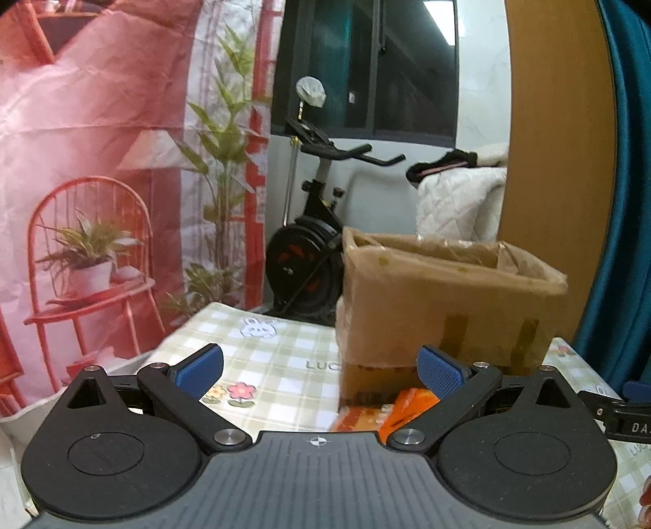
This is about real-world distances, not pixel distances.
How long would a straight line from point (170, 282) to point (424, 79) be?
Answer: 1444 mm
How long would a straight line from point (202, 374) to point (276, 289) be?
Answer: 1455 mm
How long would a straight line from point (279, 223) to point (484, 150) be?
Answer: 1091 mm
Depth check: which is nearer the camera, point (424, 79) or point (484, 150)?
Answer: point (484, 150)
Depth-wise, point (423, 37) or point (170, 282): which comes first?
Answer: point (170, 282)
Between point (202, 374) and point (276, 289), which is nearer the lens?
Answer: point (202, 374)
